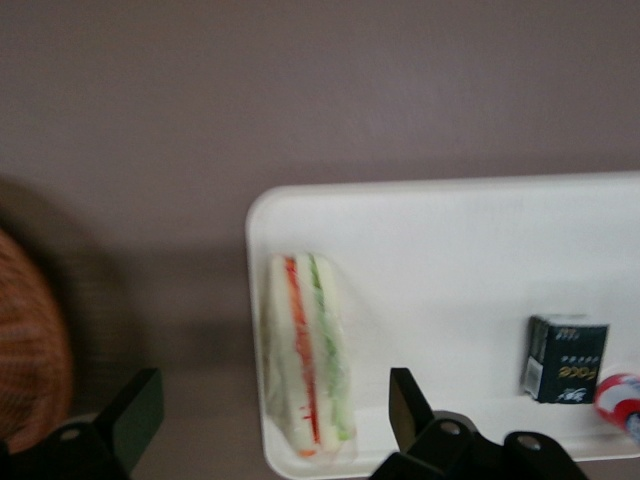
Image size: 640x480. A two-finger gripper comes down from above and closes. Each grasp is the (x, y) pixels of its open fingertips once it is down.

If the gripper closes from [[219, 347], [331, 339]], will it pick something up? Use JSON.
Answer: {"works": false, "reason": "finger_hits_object"}

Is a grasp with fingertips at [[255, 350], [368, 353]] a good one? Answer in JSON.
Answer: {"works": true}

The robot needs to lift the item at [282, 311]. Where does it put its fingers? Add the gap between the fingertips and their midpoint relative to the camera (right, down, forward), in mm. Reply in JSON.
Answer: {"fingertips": [[261, 375], [360, 365]], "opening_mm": 78, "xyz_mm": [-9, 99, 305]}

